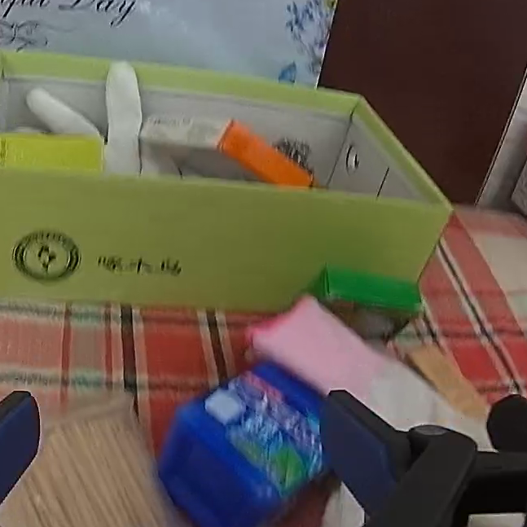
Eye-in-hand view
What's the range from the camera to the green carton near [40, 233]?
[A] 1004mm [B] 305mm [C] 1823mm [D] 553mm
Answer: B
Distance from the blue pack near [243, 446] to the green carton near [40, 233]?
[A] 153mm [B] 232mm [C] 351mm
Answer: A
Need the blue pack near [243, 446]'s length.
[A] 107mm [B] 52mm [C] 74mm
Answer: C
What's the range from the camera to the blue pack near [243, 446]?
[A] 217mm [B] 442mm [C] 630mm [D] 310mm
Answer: A
